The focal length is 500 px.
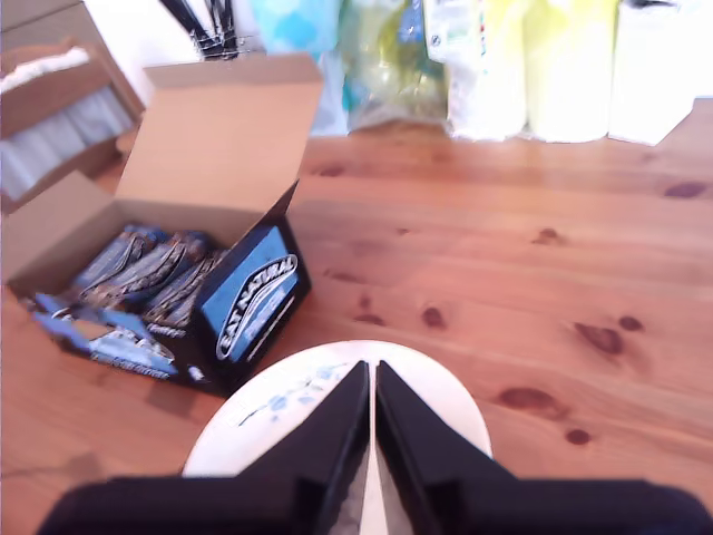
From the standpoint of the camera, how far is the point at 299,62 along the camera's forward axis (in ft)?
1.568

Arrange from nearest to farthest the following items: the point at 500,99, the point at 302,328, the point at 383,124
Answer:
the point at 302,328 < the point at 500,99 < the point at 383,124

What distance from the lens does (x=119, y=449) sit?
0.402 metres

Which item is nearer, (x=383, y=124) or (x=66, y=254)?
(x=66, y=254)

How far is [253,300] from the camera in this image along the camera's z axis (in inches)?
16.62

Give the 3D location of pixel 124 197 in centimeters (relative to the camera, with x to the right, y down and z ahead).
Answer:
(-25.9, -7.9, 54.8)

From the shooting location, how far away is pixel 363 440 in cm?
10.7

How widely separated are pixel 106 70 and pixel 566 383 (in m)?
0.930

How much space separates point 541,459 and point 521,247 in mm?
218

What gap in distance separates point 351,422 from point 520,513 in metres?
0.047

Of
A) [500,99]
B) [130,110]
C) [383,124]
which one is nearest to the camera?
[500,99]

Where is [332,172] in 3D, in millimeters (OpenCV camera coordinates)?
(-43, -136, 697)

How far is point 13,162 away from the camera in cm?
82.2

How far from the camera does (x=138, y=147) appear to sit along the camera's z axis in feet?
1.855

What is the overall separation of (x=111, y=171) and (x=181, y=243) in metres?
0.479

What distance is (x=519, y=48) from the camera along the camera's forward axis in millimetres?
576

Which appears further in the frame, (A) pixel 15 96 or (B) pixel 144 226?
(A) pixel 15 96

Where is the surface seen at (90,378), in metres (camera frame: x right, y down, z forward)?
(-0.256, 0.101, 0.476)

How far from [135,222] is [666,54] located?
1.930 ft

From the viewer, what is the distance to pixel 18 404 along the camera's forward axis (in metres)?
0.471

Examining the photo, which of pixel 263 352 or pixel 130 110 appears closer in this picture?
pixel 263 352

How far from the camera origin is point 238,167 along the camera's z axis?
49.1 cm

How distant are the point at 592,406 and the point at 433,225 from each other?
0.257m
